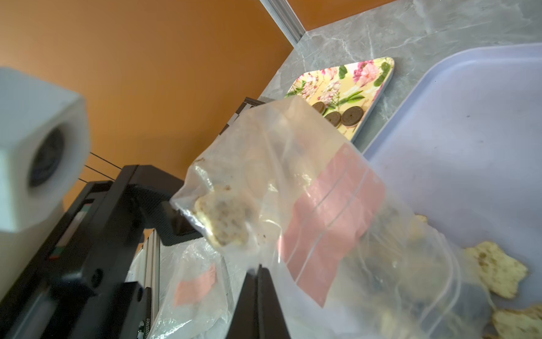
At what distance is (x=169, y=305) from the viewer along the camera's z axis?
0.321 meters

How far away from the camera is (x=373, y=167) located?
240 millimetres

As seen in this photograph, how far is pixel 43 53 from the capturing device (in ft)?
1.359

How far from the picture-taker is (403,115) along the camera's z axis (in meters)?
0.246

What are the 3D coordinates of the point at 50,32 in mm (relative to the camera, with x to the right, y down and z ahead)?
(-484, -280, 410)

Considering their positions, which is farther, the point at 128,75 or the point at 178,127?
the point at 178,127

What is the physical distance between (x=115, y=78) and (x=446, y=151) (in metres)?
0.652

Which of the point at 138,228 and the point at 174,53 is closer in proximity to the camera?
the point at 138,228

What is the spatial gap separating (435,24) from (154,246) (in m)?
0.742

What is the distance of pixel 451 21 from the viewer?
0.272 m

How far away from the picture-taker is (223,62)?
58.8 centimetres

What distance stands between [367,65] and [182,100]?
47.4 cm

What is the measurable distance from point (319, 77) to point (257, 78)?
0.971ft

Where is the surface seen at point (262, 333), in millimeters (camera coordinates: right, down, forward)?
(-3, 44, 62)

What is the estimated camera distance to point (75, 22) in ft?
1.388

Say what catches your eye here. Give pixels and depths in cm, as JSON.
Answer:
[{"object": "cream flower cookie", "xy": [222, 226], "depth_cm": 9.0}]

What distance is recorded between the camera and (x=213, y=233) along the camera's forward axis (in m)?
0.089
